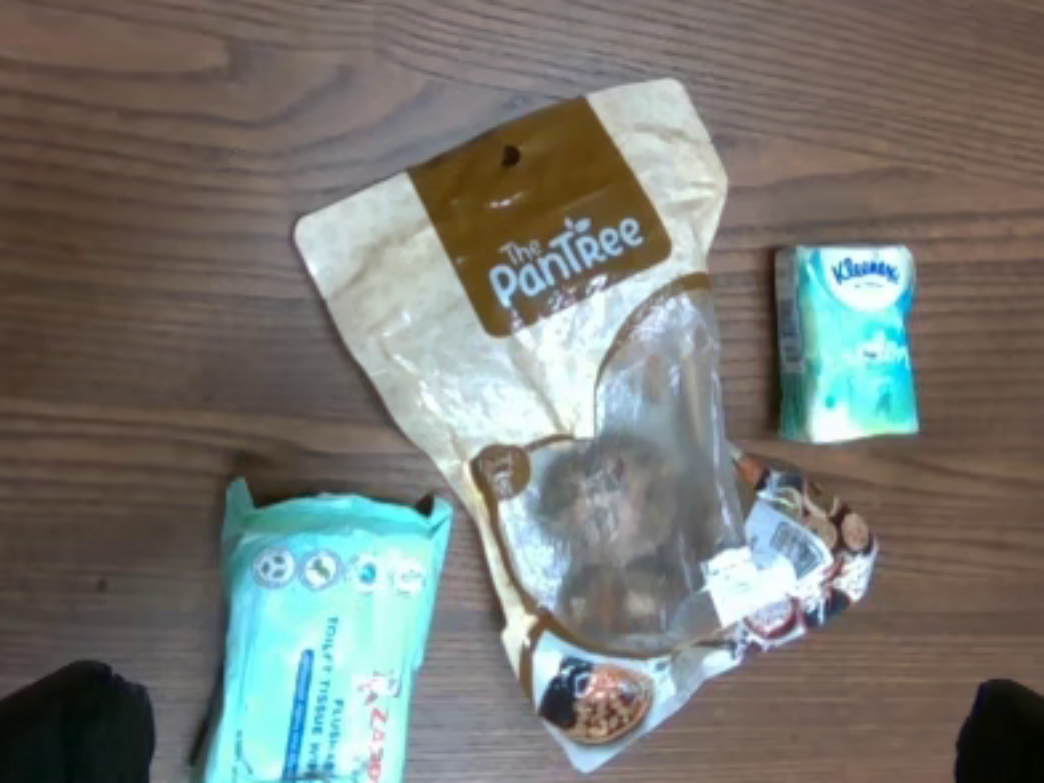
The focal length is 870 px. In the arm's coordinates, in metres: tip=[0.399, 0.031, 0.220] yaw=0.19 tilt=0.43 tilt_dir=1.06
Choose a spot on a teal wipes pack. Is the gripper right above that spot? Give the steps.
Teal wipes pack: at (334, 557)
Going straight down, the gripper lands at: (364, 421)
Offset right in the image ≈ -0.012 m
Offset up in the image ≈ -0.043 m
Image right, in the arm's axes = (cos(yaw), sin(yaw)) = (cos(0.19), sin(0.19)) = (0.982, 0.189)
Image up, in the arm's axes = (-sin(yaw), cos(yaw)) = (-0.189, 0.982)
Move = offset right × image right + offset up × image up = -0.012 × (0.982, 0.189) + (-0.043) × (-0.189, 0.982) = (-0.004, -0.044) m
Goal = tip + move = (0.399, 0.031) + (-0.004, -0.044) = (0.395, -0.013) m
Length of the move = √((-0.004)² + (-0.044)²) = 0.044 m
Lined up (within 0.02 m)? 0.044 ≥ 0.02, so no
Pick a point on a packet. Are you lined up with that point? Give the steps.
Packet: at (842, 286)
Going straight down, the gripper lands at: (364, 421)
Offset right in the image ≈ 0.174 m
Offset up in the image ≈ 0.051 m
Image right, in the arm's axes = (cos(yaw), sin(yaw)) = (cos(0.19), sin(0.19)) = (0.982, 0.189)
Image up, in the arm's axes = (-sin(yaw), cos(yaw)) = (-0.189, 0.982)
Move = offset right × image right + offset up × image up = 0.174 × (0.982, 0.189) + 0.051 × (-0.189, 0.982) = (0.161, 0.083) m
Goal = tip + move = (0.399, 0.031) + (0.161, 0.083) = (0.560, 0.114) m
Length of the move = √(0.161² + 0.083²) = 0.181 m
Lined up (within 0.02 m)? 0.181 ≥ 0.02, so no
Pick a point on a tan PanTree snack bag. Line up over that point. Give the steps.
Tan PanTree snack bag: at (510, 275)
Going straight down, the gripper lands at: (364, 421)
Offset right in the image ≈ 0.046 m
Offset up in the image ≈ 0.052 m
Image right, in the arm's axes = (cos(yaw), sin(yaw)) = (cos(0.19), sin(0.19)) = (0.982, 0.189)
Image up, in the arm's axes = (-sin(yaw), cos(yaw)) = (-0.189, 0.982)
Move = offset right × image right + offset up × image up = 0.046 × (0.982, 0.189) + 0.052 × (-0.189, 0.982) = (0.035, 0.060) m
Goal = tip + move = (0.399, 0.031) + (0.035, 0.060) = (0.434, 0.091) m
Length of the move = √(0.035² + 0.060²) = 0.069 m
Lined up before the move (within 0.02 m)? 0.069 ≥ 0.02, so no
